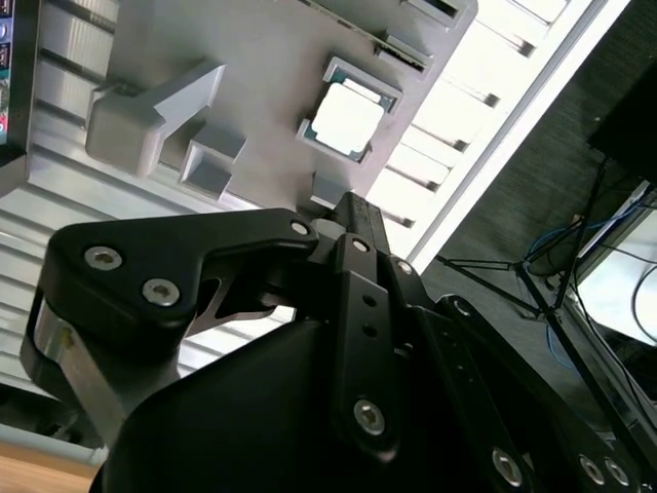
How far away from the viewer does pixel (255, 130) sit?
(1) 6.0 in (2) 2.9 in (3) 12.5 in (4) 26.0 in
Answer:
3
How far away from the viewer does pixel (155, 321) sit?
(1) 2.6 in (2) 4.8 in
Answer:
1
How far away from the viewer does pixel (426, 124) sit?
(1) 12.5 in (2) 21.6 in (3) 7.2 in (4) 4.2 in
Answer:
1
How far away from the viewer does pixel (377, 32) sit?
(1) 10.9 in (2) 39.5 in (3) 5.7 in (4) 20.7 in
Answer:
1
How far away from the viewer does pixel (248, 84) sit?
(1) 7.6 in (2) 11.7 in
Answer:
2
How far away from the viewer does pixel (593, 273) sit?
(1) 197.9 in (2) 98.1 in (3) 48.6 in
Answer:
3
